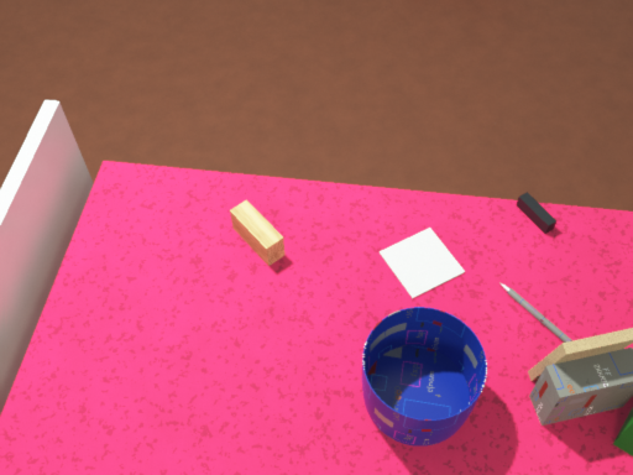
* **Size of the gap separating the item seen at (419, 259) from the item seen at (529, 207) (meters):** 0.125 metres
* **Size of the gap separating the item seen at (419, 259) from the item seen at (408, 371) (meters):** 0.066 metres
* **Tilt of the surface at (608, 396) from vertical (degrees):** 0 degrees
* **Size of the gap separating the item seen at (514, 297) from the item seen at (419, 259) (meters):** 0.046 metres
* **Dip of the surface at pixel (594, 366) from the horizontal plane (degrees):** 0 degrees
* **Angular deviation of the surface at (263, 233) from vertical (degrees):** 89 degrees
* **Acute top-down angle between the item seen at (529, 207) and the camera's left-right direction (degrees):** 58 degrees
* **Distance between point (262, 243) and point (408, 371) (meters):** 0.241 metres
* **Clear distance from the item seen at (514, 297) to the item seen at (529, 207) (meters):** 0.104 metres
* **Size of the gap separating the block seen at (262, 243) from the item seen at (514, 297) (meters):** 0.279 metres
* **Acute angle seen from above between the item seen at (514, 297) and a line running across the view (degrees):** 50 degrees
